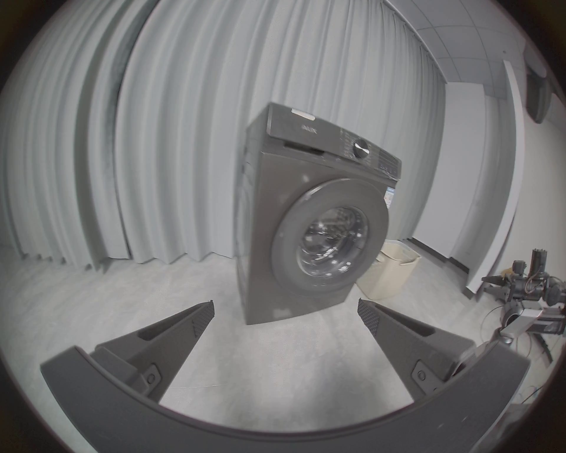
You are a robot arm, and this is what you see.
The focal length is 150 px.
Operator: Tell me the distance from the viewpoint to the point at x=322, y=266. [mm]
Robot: 643 millimetres
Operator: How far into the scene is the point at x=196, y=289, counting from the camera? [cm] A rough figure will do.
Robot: 76 centimetres
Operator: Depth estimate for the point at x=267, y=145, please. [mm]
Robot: 338 millimetres
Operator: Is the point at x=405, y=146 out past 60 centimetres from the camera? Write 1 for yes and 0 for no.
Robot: 1
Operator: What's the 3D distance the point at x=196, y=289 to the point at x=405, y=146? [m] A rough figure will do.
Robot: 2.16 metres
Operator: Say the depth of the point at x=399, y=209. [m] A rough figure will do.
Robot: 1.60 metres
